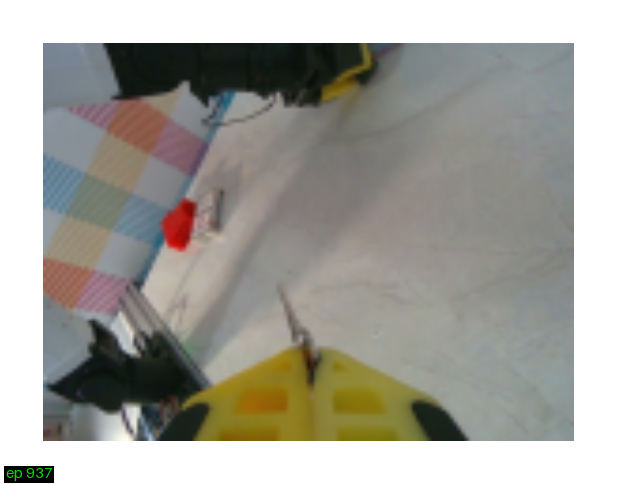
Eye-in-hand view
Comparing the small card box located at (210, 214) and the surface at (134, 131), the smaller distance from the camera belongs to the small card box located at (210, 214).
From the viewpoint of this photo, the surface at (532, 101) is 27.1 centimetres away.
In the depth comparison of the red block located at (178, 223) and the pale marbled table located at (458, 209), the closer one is the pale marbled table.
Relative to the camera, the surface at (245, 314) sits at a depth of 42.1 centimetres.
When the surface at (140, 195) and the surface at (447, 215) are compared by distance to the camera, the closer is the surface at (447, 215).
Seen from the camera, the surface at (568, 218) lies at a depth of 22.7 centimetres.
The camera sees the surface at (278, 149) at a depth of 49.7 centimetres.
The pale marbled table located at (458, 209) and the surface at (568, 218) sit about 7.7 centimetres from each other.
